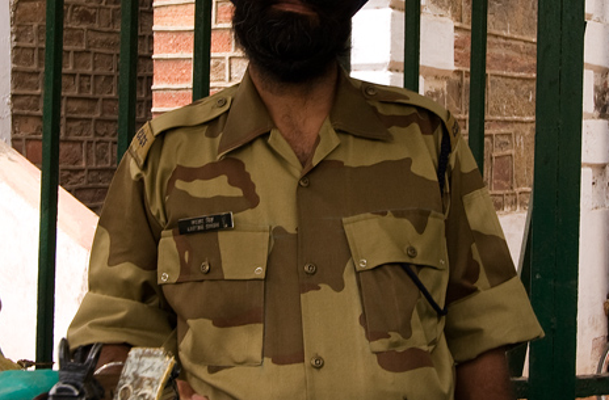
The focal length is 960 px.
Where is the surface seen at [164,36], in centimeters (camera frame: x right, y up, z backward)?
(-86, 101, -605)

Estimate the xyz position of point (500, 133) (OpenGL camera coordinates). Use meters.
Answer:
(1.29, 0.44, -6.23)

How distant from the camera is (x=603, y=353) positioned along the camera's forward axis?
606cm

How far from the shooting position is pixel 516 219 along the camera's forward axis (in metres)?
6.30

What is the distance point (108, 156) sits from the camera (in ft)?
26.2

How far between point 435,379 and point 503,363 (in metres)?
0.23

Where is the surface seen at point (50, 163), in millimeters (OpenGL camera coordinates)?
(-618, 90, -2422)

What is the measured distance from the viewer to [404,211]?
1.88 m

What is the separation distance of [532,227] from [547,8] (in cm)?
57

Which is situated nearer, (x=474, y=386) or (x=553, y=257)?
(x=474, y=386)

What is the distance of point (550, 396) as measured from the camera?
8.12 ft

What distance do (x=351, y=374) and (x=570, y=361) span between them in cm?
95

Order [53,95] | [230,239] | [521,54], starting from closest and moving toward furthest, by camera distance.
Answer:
[230,239]
[53,95]
[521,54]

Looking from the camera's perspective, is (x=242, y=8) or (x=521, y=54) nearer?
(x=242, y=8)

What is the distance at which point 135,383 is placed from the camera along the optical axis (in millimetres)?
1102

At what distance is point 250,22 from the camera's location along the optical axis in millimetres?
1973

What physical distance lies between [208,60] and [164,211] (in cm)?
67

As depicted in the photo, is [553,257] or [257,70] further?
[553,257]

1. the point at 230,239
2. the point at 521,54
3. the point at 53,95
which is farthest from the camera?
the point at 521,54

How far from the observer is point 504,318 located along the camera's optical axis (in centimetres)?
194

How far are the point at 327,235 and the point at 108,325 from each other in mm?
436

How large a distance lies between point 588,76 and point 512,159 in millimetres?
1135

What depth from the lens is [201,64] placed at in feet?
7.84
